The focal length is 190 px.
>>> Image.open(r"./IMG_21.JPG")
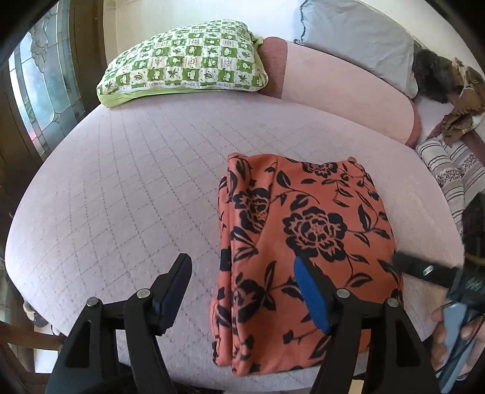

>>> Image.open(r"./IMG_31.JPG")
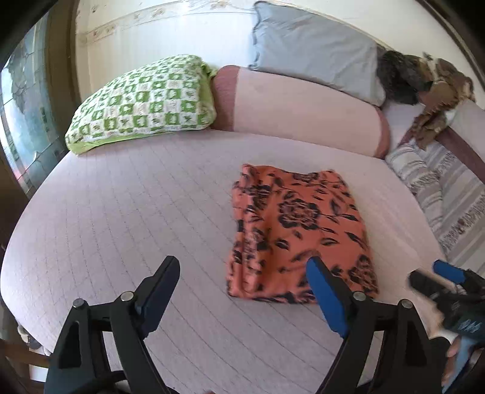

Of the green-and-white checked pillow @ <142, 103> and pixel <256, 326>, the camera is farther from the green-and-white checked pillow @ <142, 103>.
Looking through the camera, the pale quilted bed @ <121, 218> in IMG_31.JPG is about 30.7 cm away.
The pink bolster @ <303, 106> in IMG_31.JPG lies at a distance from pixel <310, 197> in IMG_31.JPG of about 49.7 cm.
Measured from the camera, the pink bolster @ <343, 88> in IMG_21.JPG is 50.3 cm away.
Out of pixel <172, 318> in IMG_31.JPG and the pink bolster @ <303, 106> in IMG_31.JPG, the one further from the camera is the pink bolster @ <303, 106> in IMG_31.JPG.
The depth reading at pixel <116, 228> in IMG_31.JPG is 29.1 cm.
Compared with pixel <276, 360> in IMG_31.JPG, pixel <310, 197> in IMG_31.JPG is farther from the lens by 16.1 cm.
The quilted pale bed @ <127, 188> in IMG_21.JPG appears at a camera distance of 25.4 cm.
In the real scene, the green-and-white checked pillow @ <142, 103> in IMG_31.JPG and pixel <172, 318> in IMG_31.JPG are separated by 56.9 cm, point to point.
